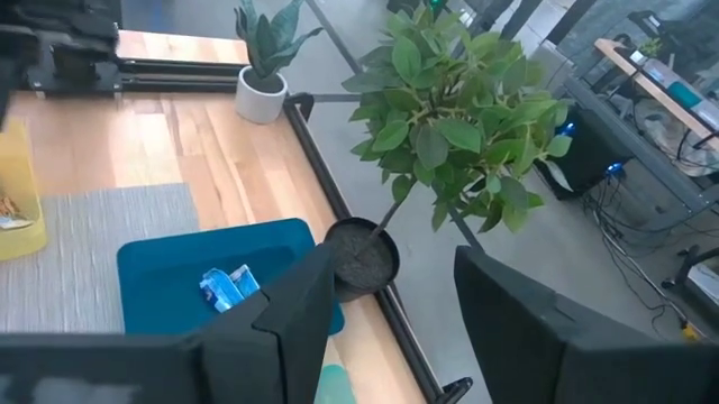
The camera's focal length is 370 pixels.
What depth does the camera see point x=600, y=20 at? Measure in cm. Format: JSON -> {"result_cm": 333.4}
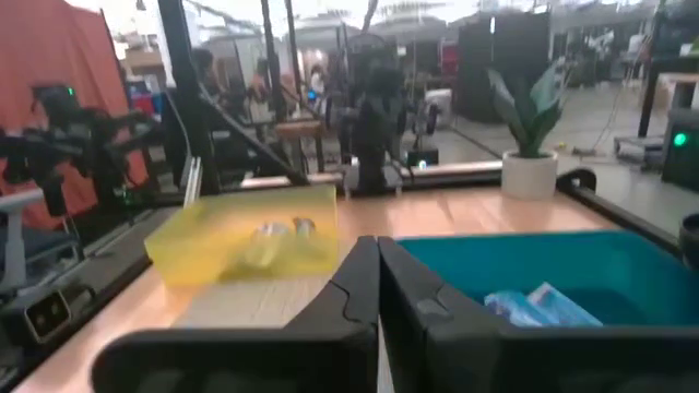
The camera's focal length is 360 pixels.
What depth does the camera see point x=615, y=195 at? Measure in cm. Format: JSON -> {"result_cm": 286.1}
